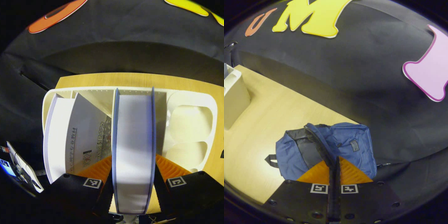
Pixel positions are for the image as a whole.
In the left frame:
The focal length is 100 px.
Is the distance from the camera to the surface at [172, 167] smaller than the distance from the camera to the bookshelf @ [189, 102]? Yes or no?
Yes
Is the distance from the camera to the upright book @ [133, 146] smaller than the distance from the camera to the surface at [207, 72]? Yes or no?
Yes
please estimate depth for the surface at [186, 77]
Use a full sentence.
The camera sees the surface at [186, 77] at a depth of 29.6 cm.
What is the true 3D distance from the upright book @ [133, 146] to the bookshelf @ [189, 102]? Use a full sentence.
Taking depth into account, the upright book @ [133, 146] and the bookshelf @ [189, 102] are 11.7 cm apart.
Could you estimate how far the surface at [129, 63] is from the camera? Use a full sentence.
The surface at [129, 63] is at a depth of 32.7 cm.
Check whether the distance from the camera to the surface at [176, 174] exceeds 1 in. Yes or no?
Yes
